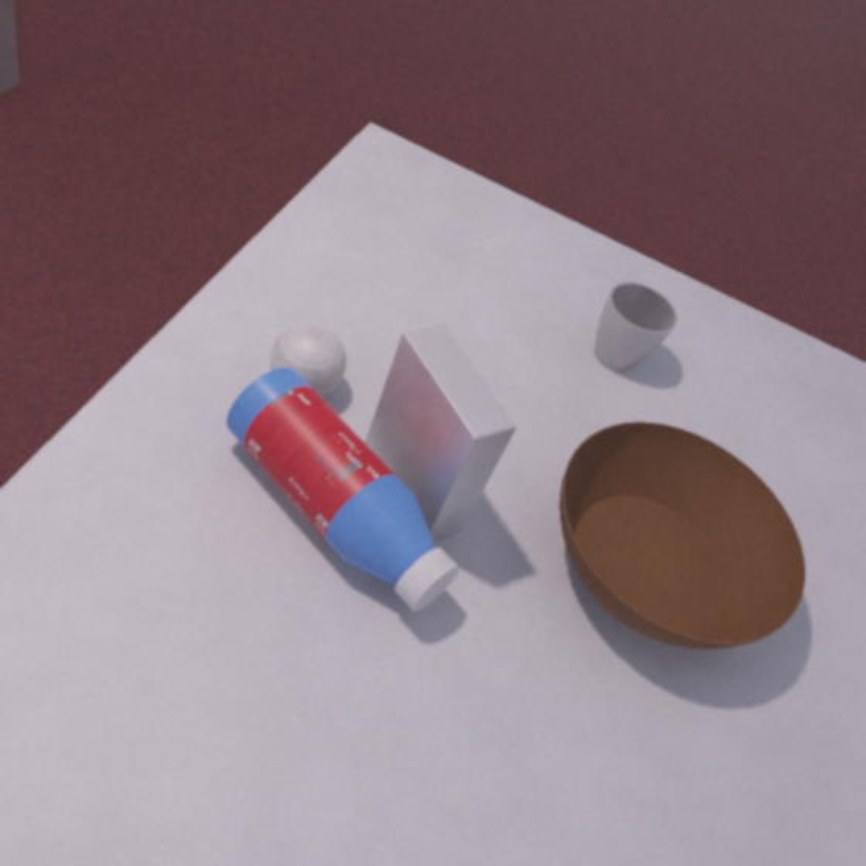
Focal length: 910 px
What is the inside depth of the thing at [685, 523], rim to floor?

41mm

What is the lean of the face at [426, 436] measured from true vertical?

0°

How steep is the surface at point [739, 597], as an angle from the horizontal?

52°

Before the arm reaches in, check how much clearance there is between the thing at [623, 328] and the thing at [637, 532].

74mm

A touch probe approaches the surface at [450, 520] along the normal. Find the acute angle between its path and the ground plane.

0°

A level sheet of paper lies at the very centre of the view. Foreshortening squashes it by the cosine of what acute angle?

43°

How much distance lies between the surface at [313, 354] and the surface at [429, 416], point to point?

87mm

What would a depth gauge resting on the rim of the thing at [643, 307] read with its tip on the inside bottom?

44mm

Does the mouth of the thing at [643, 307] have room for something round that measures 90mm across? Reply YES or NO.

NO

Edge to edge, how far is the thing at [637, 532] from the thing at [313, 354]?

133mm

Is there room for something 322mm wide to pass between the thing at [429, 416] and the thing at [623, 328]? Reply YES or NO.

NO

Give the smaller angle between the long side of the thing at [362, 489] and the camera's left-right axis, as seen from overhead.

46°

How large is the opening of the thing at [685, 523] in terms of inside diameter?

136mm

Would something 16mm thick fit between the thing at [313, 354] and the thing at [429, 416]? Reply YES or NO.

YES

